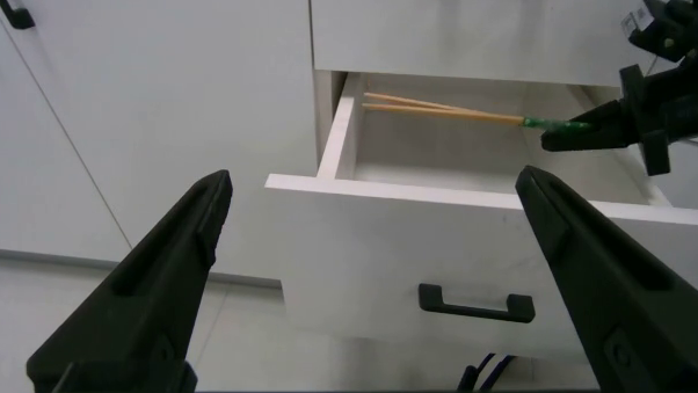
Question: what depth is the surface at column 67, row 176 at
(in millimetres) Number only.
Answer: 627

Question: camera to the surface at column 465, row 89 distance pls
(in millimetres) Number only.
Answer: 669

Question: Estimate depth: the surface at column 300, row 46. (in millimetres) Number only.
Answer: 444

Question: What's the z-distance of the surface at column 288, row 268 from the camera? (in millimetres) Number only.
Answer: 351

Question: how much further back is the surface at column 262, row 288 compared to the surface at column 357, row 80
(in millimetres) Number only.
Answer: 307

